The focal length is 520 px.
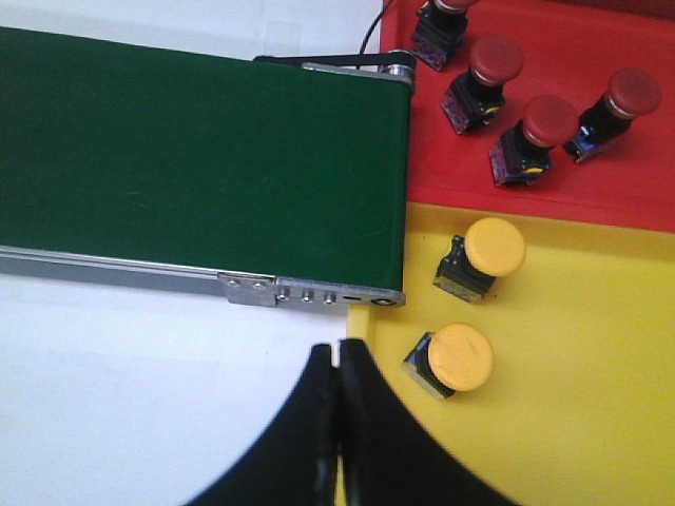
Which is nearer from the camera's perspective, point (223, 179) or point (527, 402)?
point (223, 179)

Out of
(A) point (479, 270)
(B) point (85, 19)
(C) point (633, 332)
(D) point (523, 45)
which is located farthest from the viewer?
(D) point (523, 45)

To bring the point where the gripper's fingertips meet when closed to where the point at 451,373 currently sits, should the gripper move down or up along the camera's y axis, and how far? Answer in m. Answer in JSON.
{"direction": "down", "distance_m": 0.043}

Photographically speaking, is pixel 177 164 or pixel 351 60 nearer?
pixel 177 164

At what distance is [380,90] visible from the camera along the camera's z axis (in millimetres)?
356

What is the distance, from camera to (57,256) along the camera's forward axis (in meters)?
0.302

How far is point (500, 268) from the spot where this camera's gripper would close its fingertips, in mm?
222

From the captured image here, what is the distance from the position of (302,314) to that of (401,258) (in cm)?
9.4

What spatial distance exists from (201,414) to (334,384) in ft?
0.920

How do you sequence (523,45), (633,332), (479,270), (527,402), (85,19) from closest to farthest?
(479,270) → (527,402) → (633,332) → (85,19) → (523,45)

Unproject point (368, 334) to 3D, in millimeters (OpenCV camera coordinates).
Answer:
(23, 64, 353)

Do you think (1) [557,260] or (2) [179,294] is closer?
(2) [179,294]

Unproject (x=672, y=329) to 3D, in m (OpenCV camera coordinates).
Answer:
(0.252, 0.066, 0.391)

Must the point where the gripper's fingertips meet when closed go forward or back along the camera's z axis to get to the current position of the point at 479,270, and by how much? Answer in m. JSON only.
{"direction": "forward", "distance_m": 0.203}

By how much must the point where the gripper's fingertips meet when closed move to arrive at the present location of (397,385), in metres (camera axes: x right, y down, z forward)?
(0.041, 0.069, 0.246)

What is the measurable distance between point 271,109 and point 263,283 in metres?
0.117

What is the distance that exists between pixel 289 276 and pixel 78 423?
6.66 inches

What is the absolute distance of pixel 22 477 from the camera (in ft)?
1.060

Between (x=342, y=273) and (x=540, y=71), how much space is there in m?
0.286

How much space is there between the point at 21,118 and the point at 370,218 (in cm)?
22.4

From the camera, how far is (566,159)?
0.430 m

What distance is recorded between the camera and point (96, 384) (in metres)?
0.344

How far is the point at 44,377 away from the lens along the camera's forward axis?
1.125 feet

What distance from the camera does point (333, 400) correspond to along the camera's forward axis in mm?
89

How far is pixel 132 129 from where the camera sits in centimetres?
32.9

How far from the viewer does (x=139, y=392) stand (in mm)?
345

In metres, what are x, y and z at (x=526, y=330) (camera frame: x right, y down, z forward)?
(0.140, 0.065, 0.381)
